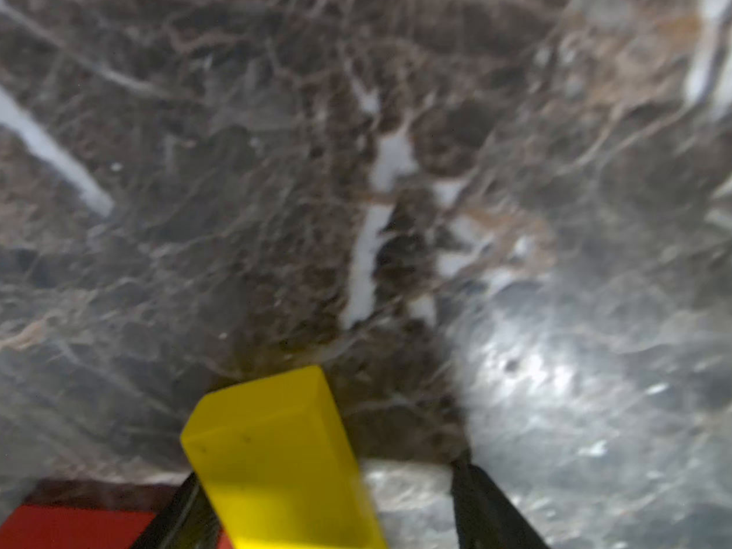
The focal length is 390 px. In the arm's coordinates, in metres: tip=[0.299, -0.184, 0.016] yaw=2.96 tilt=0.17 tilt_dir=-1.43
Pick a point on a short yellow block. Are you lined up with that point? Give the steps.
Short yellow block: pixel (295, 485)
Going straight down, the gripper lands at: (330, 483)
Error right in the picture ≈ -0.006 m
Error up in the picture ≈ 0.014 m
Picture right, in the arm's axes = (cos(yaw), sin(yaw)) = (cos(2.96), sin(2.96)) = (-0.984, 0.181)
Picture up, in the arm's axes = (-sin(yaw), cos(yaw)) = (-0.181, -0.984)
Move = error right × picture right + error up × picture up = -0.006 × (-0.984, 0.181) + 0.014 × (-0.181, -0.984) = (0.003, -0.015) m
Target = tip + move = (0.299, -0.184) + (0.003, -0.015) = (0.302, -0.199) m
Length of the move = √(0.003² + (-0.015)²) = 0.015 m
Lined up (within 0.02 m)? 0.015 < 0.02, so yes
